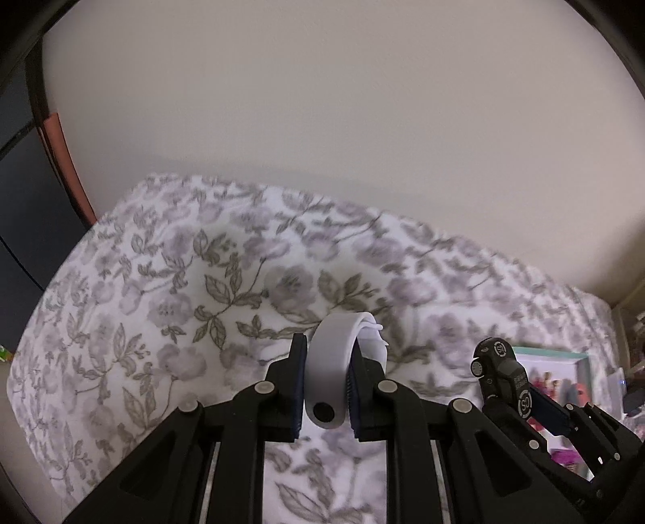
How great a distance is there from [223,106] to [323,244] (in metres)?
0.336

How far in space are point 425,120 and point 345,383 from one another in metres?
0.359

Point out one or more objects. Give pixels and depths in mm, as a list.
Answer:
- white wristband [329, 362]: 97 mm
- floral bedspread [169, 282]: 306 mm

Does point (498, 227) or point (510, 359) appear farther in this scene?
point (498, 227)

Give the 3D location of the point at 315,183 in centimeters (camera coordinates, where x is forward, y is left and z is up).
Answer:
(43.5, 1.2, 17.4)

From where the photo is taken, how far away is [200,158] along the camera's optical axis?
472 millimetres

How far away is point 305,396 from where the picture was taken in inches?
3.82

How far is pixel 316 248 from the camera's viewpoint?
1.141 feet

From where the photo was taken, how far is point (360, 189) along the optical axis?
0.411 m

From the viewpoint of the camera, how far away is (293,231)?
36.9 centimetres

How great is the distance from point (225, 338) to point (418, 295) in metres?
0.246

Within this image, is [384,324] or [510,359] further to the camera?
[384,324]

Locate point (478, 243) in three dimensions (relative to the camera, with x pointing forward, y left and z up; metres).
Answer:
(0.372, -0.277, 0.059)

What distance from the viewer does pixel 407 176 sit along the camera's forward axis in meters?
0.362

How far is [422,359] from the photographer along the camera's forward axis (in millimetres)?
256

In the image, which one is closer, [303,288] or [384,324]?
[384,324]

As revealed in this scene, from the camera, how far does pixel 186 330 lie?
0.873 feet

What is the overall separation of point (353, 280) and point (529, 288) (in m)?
0.320
